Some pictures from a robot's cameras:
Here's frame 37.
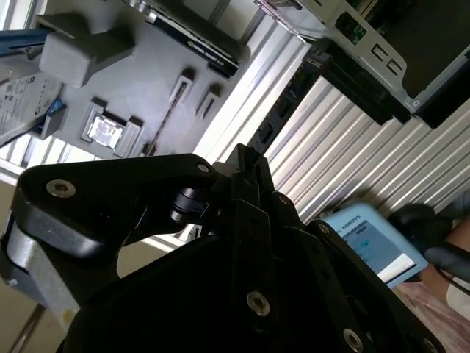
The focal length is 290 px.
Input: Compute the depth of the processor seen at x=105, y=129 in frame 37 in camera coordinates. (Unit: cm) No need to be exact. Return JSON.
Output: {"estimate_cm": 35}
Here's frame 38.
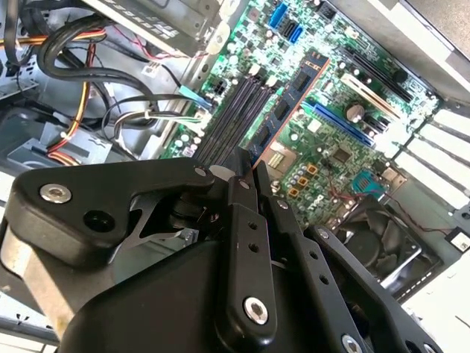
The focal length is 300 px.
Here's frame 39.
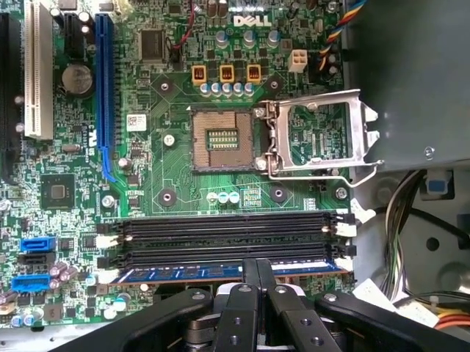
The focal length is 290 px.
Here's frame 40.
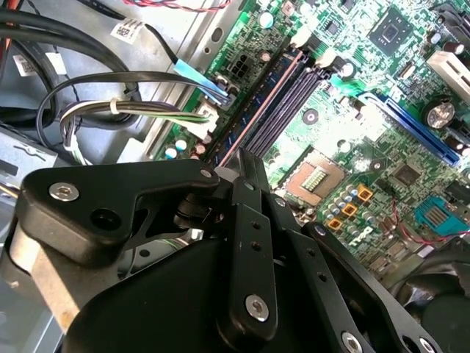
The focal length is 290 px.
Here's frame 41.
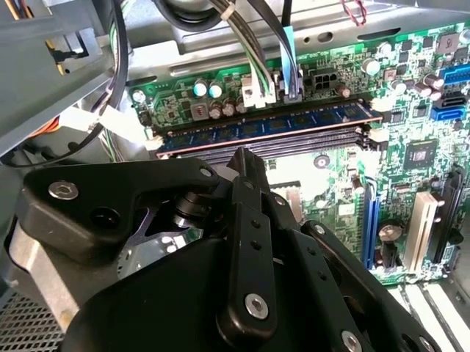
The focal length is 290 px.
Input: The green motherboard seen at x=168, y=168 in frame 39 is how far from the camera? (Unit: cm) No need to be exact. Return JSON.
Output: {"estimate_cm": 20}
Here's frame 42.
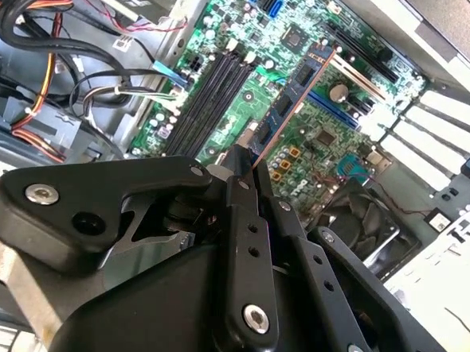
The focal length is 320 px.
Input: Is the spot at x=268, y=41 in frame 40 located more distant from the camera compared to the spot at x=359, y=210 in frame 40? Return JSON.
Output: {"estimate": false}
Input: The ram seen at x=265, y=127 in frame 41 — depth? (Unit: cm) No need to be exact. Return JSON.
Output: {"estimate_cm": 18}
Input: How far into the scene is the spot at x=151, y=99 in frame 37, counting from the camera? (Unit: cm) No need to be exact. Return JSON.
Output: {"estimate_cm": 35}
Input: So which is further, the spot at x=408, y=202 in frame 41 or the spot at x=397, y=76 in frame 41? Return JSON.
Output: {"estimate": "spot at x=408, y=202 in frame 41"}
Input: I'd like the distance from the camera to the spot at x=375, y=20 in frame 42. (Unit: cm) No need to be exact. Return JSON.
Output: {"estimate_cm": 29}
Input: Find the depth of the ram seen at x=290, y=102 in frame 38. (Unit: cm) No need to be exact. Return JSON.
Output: {"estimate_cm": 15}
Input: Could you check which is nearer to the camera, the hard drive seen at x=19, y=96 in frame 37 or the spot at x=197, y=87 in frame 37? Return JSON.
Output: {"estimate": "hard drive seen at x=19, y=96 in frame 37"}
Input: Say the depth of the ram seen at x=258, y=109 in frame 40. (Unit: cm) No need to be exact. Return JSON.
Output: {"estimate_cm": 17}
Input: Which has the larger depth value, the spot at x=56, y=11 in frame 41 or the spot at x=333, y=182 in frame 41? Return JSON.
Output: {"estimate": "spot at x=333, y=182 in frame 41"}
